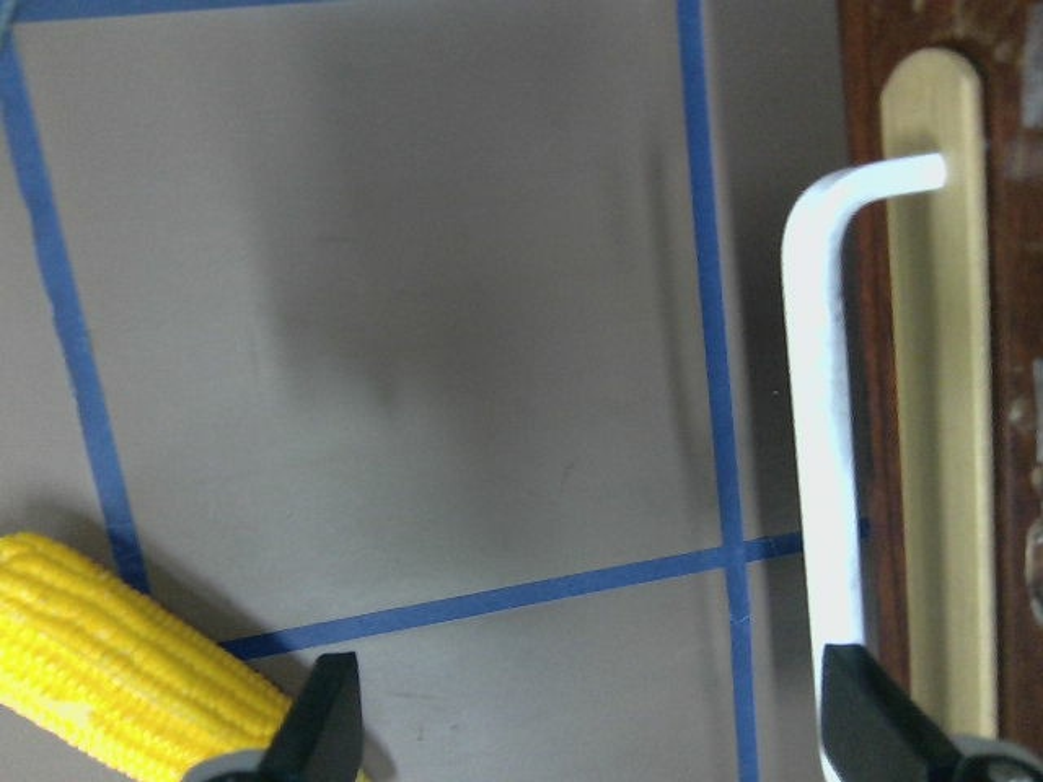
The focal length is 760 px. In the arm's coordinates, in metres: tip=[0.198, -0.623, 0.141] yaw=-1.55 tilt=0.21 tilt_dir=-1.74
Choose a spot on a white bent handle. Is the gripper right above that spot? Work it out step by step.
White bent handle: pixel (812, 276)
Going straight down, the gripper lands at: (484, 481)
Offset right in the image ≈ 0.053 m
Offset up in the image ≈ 0.081 m
Image right, in the arm's axes = (cos(yaw), sin(yaw)) = (cos(-1.55), sin(-1.55)) = (0.021, -1.000)
Image up, in the arm's axes = (-sin(yaw), cos(yaw)) = (1.000, 0.021)
Move = offset right × image right + offset up × image up = 0.053 × (0.021, -1.000) + 0.081 × (1.000, 0.021) = (0.082, -0.051) m
Target = tip + move = (0.198, -0.623) + (0.082, -0.051) = (0.280, -0.674) m
Length of the move = √(0.082² + (-0.051)²) = 0.097 m
Lined up (within 0.02 m)? 0.097 ≥ 0.02, so no
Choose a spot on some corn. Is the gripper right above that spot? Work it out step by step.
Corn: pixel (103, 668)
Going straight down, the gripper lands at: (484, 481)
Offset right in the image ≈ -0.134 m
Offset up in the image ≈ -0.042 m
Image right, in the arm's axes = (cos(yaw), sin(yaw)) = (cos(-1.55), sin(-1.55)) = (0.021, -1.000)
Image up, in the arm's axes = (-sin(yaw), cos(yaw)) = (1.000, 0.021)
Move = offset right × image right + offset up × image up = -0.134 × (0.021, -1.000) + (-0.042) × (1.000, 0.021) = (-0.045, 0.133) m
Target = tip + move = (0.198, -0.623) + (-0.045, 0.133) = (0.153, -0.490) m
Length of the move = √((-0.045)² + 0.133²) = 0.140 m
Lined up (within 0.02 m)? 0.140 ≥ 0.02, so no
